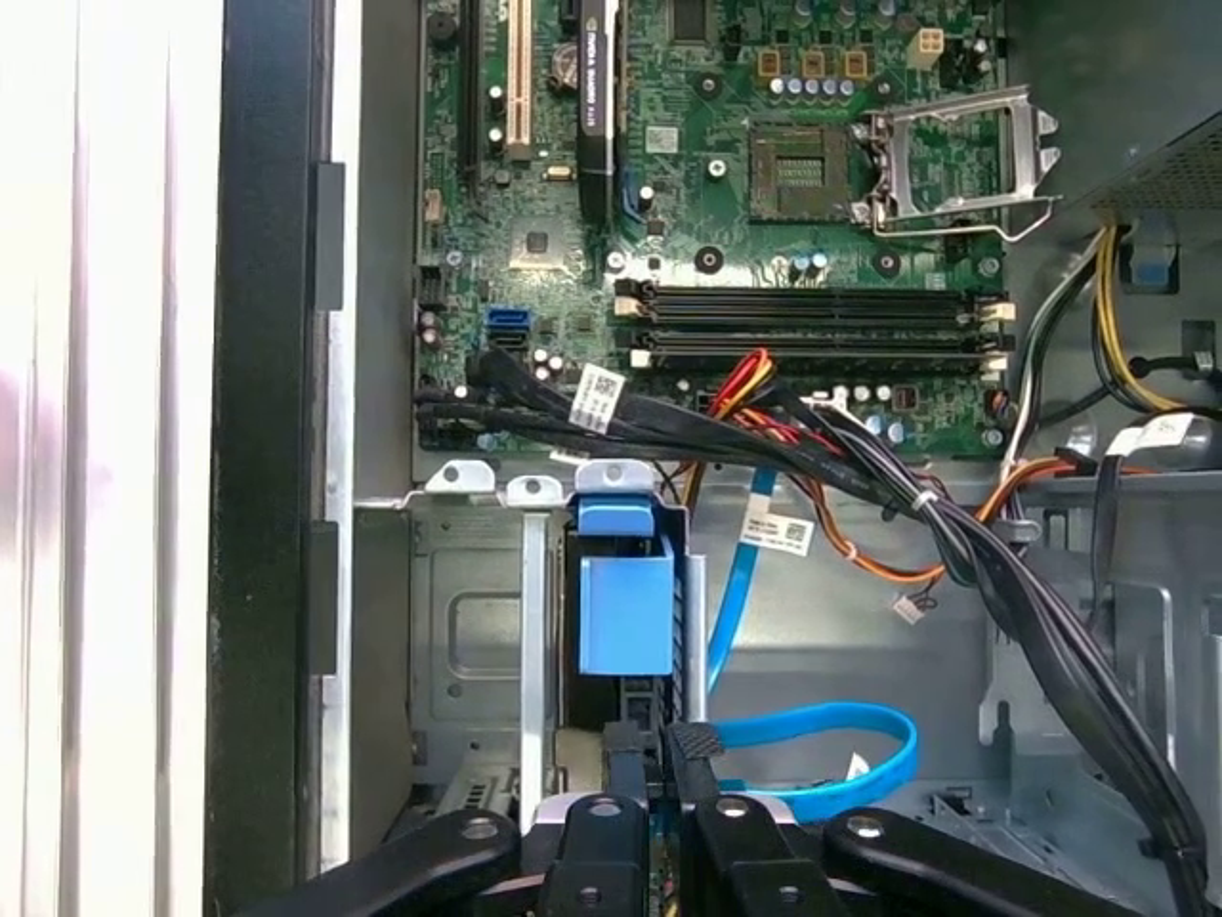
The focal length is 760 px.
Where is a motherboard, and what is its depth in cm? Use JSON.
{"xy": [652, 186], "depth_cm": 31.7}
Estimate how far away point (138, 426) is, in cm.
32.7
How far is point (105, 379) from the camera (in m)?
0.327
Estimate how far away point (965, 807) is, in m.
0.319
